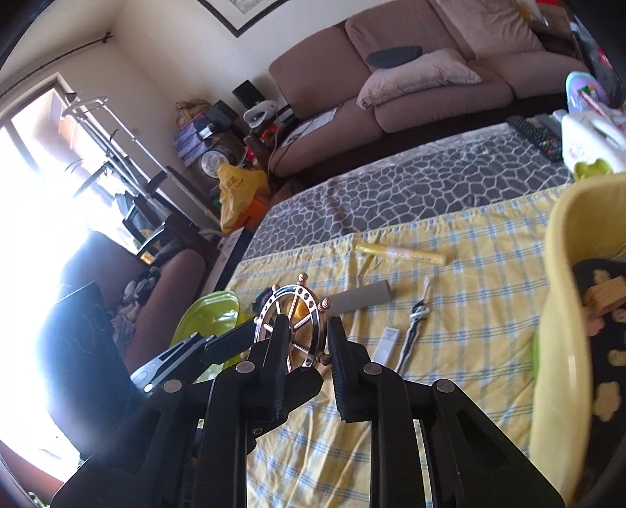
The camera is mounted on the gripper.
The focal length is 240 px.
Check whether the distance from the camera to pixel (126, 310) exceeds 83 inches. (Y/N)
N.

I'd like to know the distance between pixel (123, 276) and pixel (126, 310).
Around 9.7 inches.

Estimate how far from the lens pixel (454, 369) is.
Around 7.6 inches.

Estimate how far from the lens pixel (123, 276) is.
Around 41.1 inches.

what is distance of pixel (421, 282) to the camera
Around 11.2 inches.

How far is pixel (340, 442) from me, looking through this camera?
Around 8.1 inches.

